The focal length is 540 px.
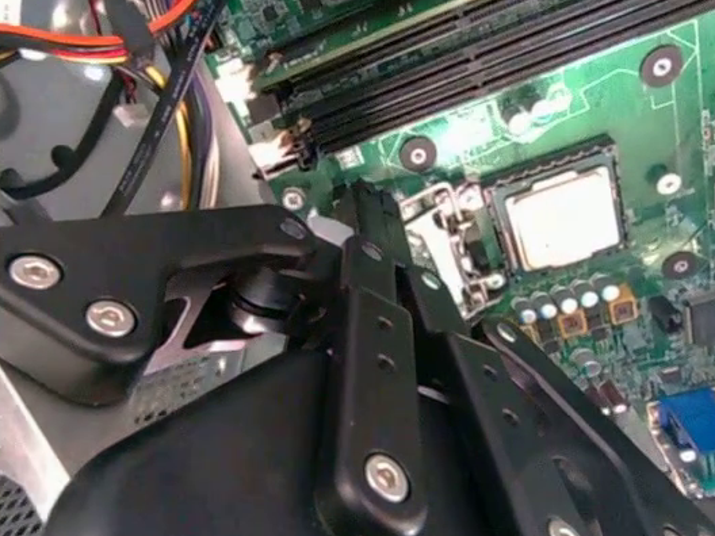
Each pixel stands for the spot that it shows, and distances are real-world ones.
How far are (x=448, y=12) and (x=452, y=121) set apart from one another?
0.034 meters

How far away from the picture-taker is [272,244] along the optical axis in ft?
0.346

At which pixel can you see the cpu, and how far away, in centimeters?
(558,218), 18.0 centimeters

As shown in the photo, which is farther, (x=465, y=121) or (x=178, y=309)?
(x=465, y=121)

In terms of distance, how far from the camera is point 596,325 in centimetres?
21.4

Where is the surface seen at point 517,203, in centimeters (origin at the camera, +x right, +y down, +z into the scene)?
(5.2, -2.1, 17.8)

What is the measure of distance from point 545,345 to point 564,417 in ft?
0.396

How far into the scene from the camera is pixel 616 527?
88mm

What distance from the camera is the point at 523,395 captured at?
0.309 feet

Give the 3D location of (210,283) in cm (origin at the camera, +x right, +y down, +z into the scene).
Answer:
(-2.7, 0.3, 9.9)

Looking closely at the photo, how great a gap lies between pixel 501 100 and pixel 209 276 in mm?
113

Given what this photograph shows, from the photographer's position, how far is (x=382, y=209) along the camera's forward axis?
0.151m

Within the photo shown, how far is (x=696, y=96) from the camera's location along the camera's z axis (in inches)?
6.53

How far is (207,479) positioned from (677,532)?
0.072 m

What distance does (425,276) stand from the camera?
128 millimetres

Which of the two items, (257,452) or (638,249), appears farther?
(638,249)

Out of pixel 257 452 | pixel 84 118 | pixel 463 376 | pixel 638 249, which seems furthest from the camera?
pixel 638 249

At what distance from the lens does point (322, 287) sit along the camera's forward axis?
0.113 meters
